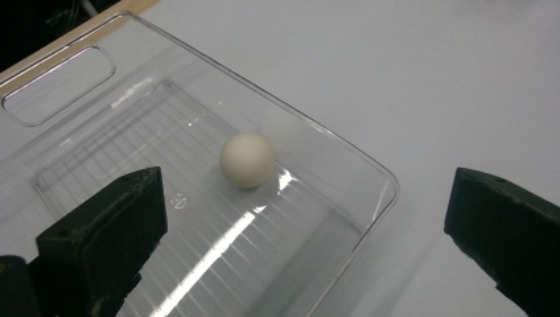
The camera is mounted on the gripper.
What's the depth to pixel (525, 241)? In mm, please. 66 mm
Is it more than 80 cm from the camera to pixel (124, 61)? no
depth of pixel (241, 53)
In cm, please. 31.5 cm
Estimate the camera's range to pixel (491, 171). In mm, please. 220 mm
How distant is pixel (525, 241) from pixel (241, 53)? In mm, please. 300 mm
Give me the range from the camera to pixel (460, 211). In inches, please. 3.3 in
